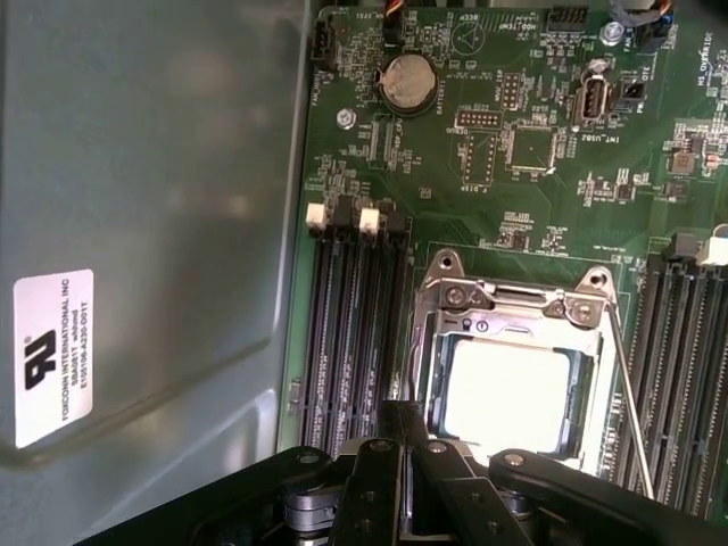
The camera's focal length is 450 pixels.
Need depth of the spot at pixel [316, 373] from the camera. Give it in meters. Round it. 0.19 m
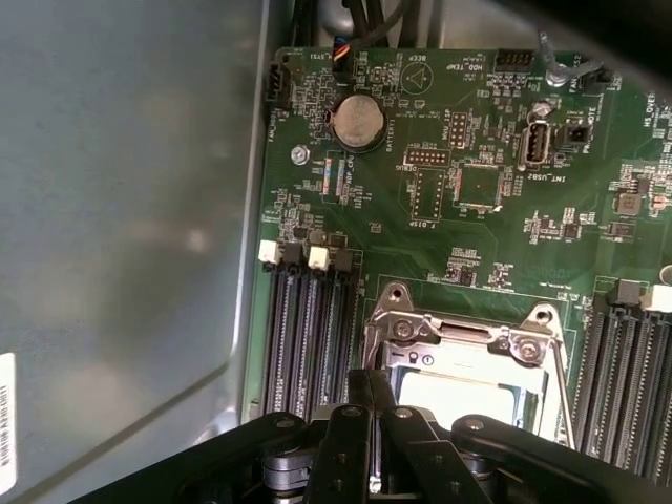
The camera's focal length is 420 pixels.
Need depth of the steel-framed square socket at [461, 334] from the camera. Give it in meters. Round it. 0.16 m
